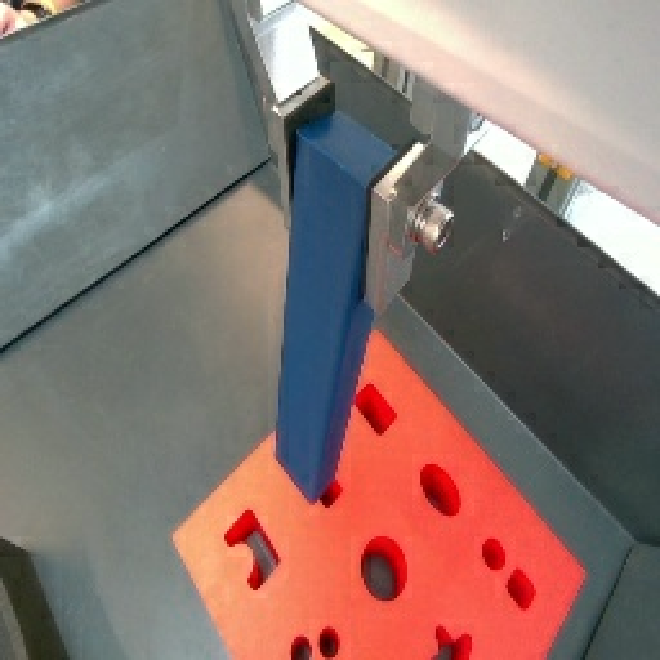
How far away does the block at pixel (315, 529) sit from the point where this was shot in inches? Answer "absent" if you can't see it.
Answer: Approx. 12.3 inches
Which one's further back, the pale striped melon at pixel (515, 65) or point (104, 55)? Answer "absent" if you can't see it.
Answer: absent
